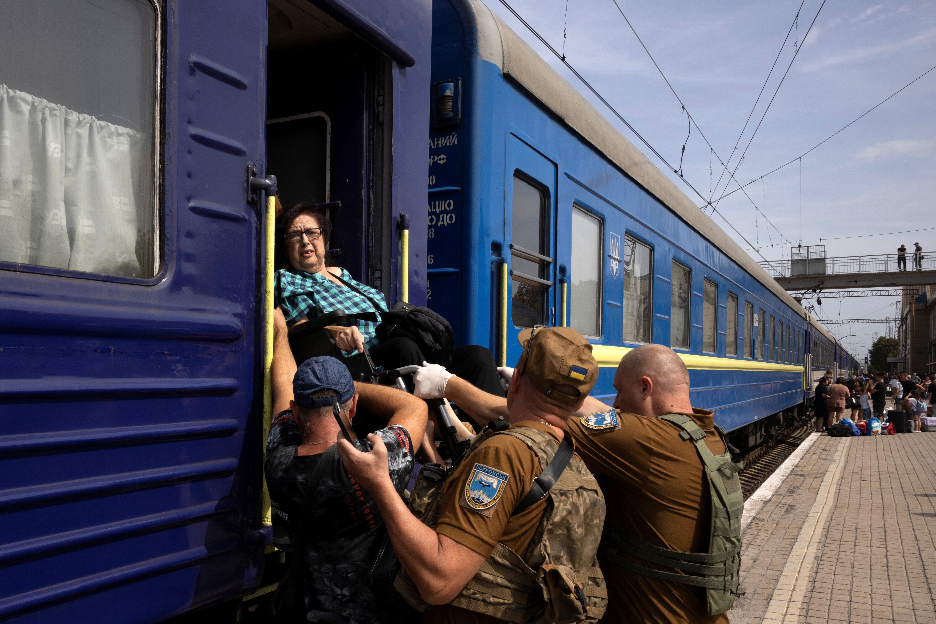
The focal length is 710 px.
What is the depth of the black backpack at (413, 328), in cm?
268.6
